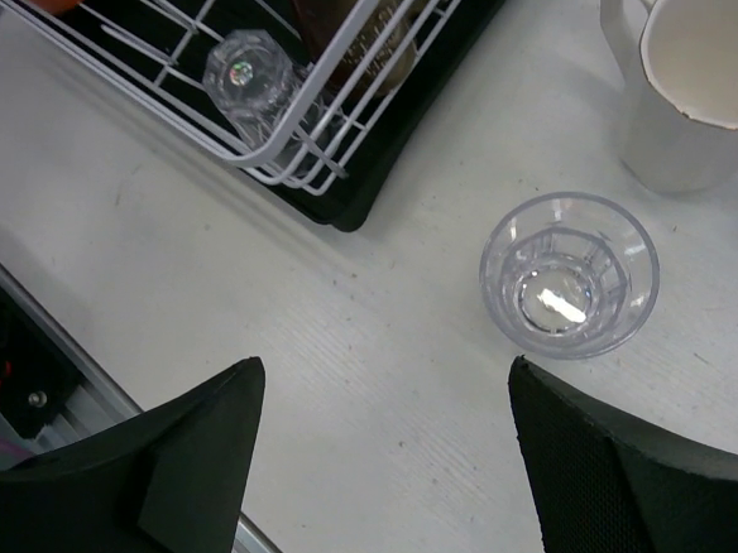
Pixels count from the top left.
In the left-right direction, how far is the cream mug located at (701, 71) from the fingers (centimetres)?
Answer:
15.8 right
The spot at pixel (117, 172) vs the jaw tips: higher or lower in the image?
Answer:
higher
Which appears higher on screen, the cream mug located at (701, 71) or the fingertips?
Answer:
the cream mug located at (701, 71)
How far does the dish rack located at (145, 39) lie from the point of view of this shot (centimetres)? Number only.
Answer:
38.2
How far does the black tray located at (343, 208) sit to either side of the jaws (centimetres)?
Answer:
2.8 left
